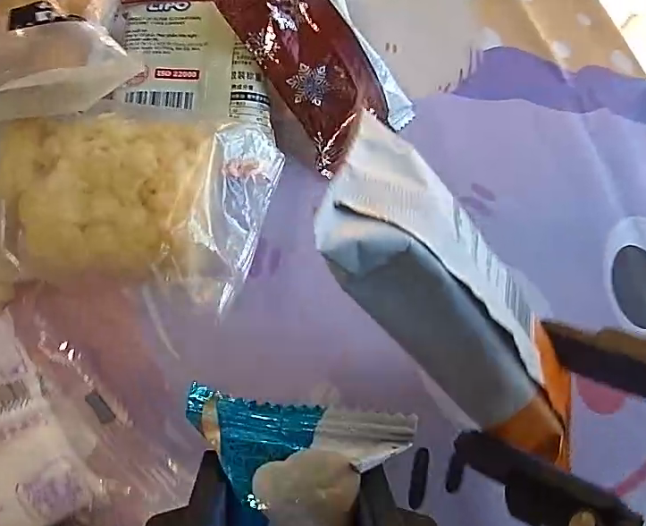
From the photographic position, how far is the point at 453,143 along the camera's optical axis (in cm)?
23.0

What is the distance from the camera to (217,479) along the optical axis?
0.326 ft

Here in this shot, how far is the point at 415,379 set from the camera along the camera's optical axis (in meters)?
0.20

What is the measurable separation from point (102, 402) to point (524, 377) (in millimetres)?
119

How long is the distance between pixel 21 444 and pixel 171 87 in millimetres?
135

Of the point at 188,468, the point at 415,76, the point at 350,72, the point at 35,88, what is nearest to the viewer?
the point at 35,88

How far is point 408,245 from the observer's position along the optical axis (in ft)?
0.36

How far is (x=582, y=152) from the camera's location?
24.6 centimetres

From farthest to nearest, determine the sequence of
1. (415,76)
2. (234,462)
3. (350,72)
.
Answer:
(415,76)
(350,72)
(234,462)

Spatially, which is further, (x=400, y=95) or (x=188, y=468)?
(x=400, y=95)

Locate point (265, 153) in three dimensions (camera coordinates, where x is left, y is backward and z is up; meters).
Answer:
(0.019, -0.185, 0.037)

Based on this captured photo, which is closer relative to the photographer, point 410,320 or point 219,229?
point 410,320

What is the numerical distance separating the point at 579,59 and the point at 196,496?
11.32 inches

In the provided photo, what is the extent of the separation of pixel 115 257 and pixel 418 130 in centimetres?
13.6

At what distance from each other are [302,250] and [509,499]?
0.367 ft

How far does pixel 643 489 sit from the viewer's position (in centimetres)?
20.4

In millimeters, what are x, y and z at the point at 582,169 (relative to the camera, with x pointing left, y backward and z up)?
(-125, -243, 48)

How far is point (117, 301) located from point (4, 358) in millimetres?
48

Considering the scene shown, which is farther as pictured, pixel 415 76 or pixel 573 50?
pixel 573 50

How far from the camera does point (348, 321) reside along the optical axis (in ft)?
0.65

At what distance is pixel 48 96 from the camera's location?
0.504 feet

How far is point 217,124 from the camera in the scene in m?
0.18

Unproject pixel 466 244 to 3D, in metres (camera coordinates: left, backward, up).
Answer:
(-0.033, -0.124, 0.005)
